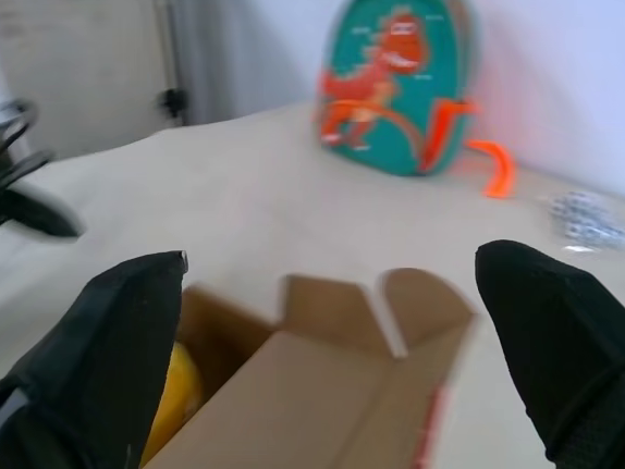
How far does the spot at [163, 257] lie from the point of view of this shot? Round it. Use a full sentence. The spot at [163, 257] sits 4 in from the camera.
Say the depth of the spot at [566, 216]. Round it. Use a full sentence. The spot at [566, 216] lies at roughly 22 in from the camera.
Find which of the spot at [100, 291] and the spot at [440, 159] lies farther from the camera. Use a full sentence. Seen from the camera, of the spot at [100, 291] and the spot at [440, 159] the further one is the spot at [440, 159].
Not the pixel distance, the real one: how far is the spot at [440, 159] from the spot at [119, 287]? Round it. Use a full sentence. Going straight from the spot at [440, 159] to the spot at [119, 287] covers 24 in.
